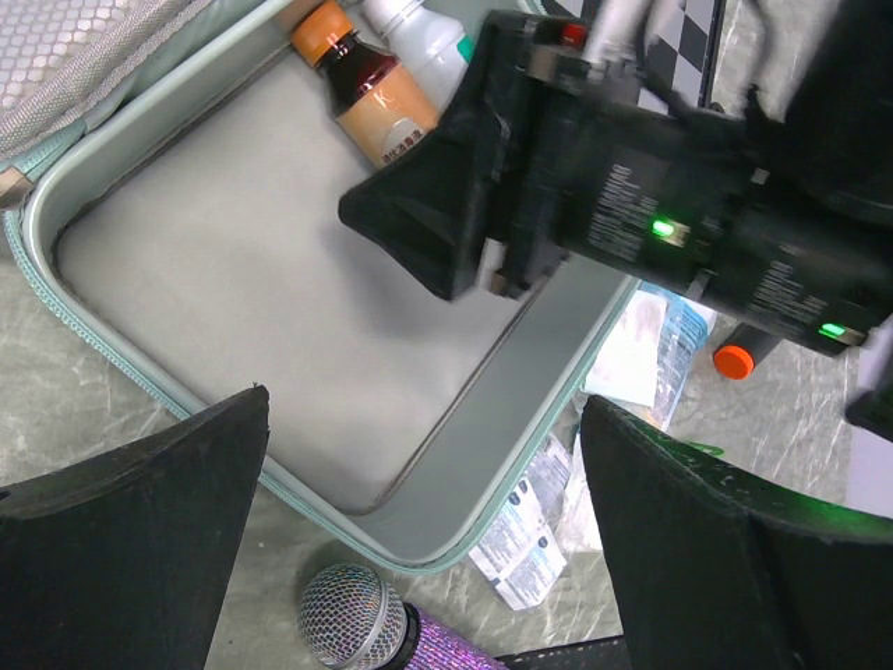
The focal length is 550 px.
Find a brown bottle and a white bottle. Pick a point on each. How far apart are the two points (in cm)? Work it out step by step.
Brown bottle: at (380, 103), depth ≈ 26.7 cm
White bottle: at (429, 41), depth ≈ 28.2 cm
Gap in the image plane ≈ 4.6 cm
Depth gap = 28.2 − 26.7 = 1.5 cm
Distance = √(gap in the image plane² + depth gap²) = √(4.6² + 1.5²) = 4.8 cm
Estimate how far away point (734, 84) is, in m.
0.52
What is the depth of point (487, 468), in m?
0.28
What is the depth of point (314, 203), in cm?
29.0
